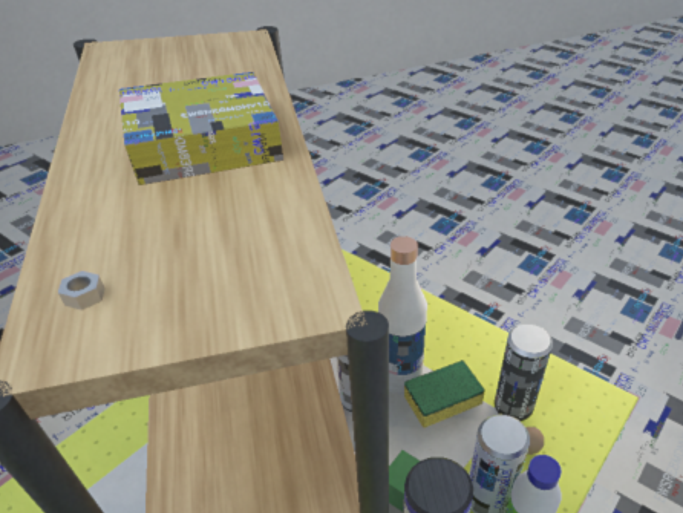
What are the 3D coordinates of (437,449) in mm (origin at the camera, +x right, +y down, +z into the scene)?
(120, 240, 688)

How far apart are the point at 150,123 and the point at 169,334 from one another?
0.15 m

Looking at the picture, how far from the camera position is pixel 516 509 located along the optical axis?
53.2 centimetres

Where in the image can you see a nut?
(78, 285)

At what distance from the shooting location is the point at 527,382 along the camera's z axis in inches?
25.74

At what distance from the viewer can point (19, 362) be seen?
0.840 feet

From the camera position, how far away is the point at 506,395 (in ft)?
2.25

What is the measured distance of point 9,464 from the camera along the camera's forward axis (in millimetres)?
254

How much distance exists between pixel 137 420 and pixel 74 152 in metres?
0.47

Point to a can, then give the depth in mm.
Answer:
(522, 371), 644 mm

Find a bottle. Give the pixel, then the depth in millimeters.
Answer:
(405, 314), 668 millimeters

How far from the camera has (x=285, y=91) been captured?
0.46 meters

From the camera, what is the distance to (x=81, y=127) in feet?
1.38

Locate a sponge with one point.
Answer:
(443, 392)

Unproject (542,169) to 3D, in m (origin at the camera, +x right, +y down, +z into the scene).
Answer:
(0.910, -0.388, 2.527)

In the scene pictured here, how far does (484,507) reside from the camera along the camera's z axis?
0.60 metres
